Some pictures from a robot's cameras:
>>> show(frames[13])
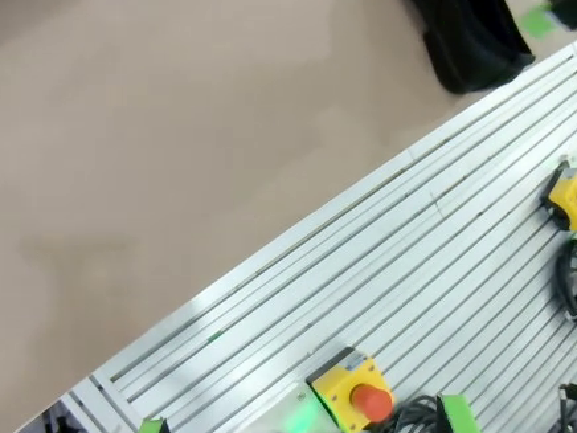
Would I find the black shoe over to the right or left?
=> right
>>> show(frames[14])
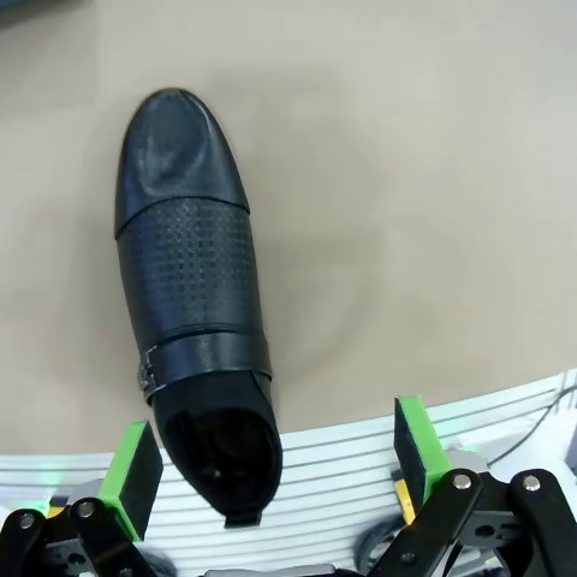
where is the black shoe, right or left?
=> left
